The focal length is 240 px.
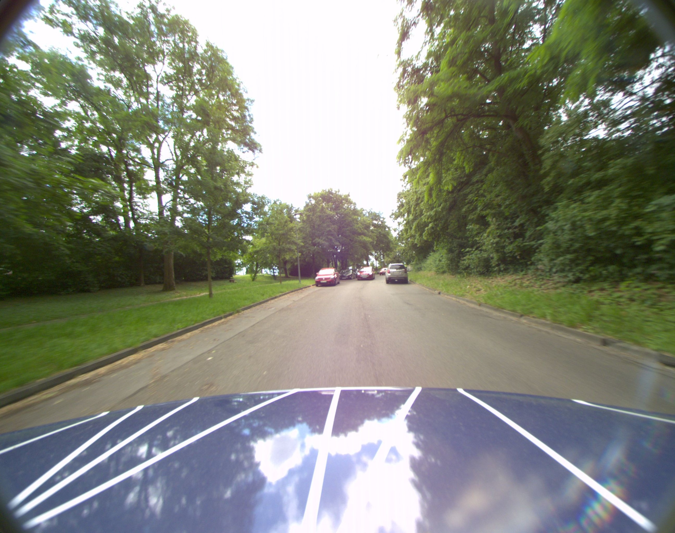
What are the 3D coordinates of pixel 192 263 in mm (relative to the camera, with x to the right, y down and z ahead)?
(-13390, -528, 21669)

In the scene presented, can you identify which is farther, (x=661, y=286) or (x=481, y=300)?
(x=481, y=300)

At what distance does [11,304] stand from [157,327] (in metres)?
10.3

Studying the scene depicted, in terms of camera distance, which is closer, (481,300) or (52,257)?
(481,300)

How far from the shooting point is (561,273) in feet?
24.9

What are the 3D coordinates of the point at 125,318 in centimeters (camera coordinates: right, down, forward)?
(-613, 141, 682)

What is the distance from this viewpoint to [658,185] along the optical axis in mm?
4959

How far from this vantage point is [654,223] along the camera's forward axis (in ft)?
15.9

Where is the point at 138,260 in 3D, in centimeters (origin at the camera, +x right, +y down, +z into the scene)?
(-1433, -65, 1695)

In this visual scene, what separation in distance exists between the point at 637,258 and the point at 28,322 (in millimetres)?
18215

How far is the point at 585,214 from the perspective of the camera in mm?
5523

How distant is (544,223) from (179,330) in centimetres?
1227

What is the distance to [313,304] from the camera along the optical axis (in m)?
10.8

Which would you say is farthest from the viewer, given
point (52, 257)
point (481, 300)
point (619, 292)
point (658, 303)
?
point (52, 257)

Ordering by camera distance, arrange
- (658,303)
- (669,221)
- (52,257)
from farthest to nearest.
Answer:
(52,257) > (658,303) > (669,221)

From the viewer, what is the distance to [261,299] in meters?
11.5

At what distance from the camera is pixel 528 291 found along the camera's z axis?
795cm

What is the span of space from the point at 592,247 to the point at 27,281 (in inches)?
839

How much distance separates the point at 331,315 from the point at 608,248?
753 cm

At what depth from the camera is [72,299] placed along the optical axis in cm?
1212

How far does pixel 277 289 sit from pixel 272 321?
780 centimetres

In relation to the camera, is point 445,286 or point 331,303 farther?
point 445,286

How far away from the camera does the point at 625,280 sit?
5.82 meters
